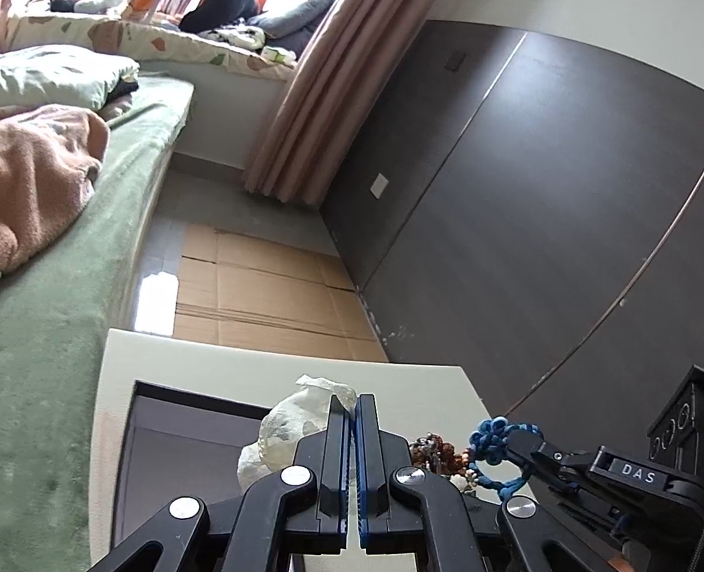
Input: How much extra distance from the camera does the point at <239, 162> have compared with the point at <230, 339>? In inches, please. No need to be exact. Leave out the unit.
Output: 27
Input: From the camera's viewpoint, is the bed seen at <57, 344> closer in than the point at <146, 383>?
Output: no
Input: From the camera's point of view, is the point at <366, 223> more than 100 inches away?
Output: no
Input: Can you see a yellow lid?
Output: no
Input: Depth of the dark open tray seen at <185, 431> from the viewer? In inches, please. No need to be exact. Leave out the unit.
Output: 9
